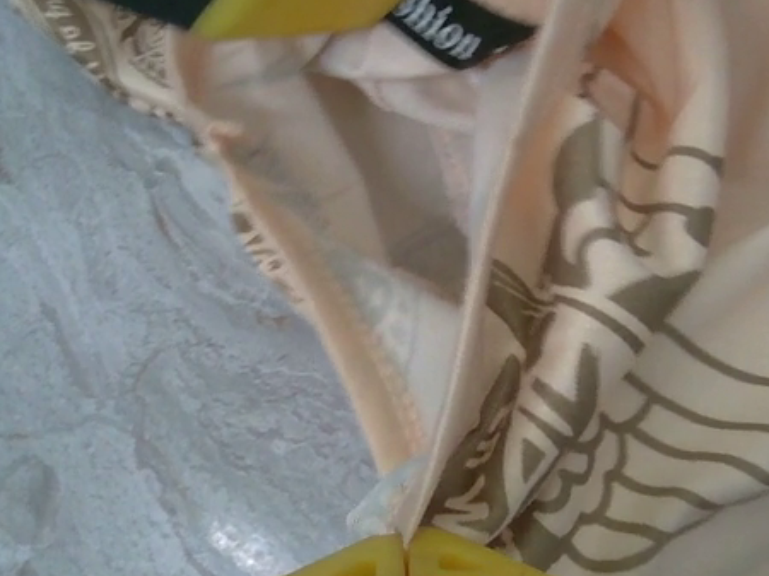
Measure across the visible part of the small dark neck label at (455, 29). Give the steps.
Real size ≈ 1.3 cm
Edge pixels: (438, 60), (472, 0)
Size in the image = √((472 − 438)² + (60 − 0)²) = 69 px
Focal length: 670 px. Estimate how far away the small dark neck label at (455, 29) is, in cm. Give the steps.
Distance = focal length × real size ÷ size in the image = 670 × 1.3 ÷ 69 = 12.6 cm
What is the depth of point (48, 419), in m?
0.233
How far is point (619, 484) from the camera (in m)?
0.109
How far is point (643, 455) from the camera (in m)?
0.109
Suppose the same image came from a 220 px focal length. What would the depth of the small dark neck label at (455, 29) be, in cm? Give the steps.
Distance = focal length × real size ÷ size in the image = 220 × 1.3 ÷ 69 = 4.1 cm
